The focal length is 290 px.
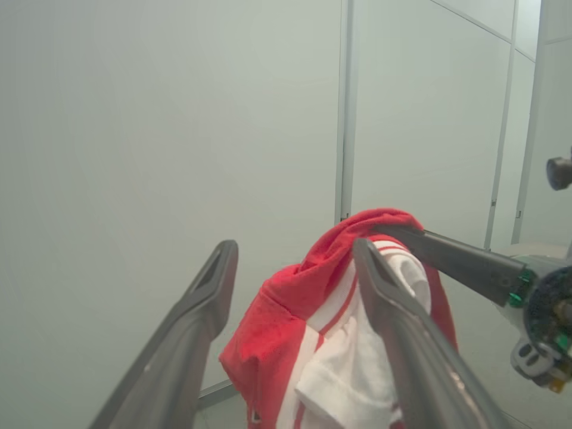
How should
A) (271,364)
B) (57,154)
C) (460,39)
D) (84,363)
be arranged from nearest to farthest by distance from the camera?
(271,364), (57,154), (84,363), (460,39)

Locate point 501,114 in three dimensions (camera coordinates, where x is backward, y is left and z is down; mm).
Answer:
(-1314, -1015, -473)

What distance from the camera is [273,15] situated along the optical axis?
716 millimetres

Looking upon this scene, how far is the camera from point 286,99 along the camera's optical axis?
769mm

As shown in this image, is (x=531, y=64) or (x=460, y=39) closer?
(x=460, y=39)

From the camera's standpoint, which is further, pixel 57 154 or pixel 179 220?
pixel 179 220

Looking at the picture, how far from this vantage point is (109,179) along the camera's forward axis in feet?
1.90

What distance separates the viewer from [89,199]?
0.57m

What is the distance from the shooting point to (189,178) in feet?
2.18

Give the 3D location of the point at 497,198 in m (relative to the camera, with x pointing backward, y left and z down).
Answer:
(-1.383, -1.053, -0.080)

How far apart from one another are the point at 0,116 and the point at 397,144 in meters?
1.01

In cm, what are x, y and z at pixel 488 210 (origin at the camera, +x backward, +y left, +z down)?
(-141.5, -103.3, -2.1)

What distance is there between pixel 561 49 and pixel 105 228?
5.627ft

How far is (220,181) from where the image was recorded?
0.71m

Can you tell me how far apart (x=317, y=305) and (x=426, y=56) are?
114.2cm

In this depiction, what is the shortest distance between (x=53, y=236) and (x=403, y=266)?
2.072ft

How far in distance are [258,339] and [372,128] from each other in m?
0.90

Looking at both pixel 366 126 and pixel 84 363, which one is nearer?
pixel 84 363

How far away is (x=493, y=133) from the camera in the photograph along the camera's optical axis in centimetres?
130.7

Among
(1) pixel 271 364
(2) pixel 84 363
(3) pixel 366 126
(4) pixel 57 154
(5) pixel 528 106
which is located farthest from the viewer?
(5) pixel 528 106

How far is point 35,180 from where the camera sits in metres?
0.52

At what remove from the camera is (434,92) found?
1.05 m

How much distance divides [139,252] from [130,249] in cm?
1.7
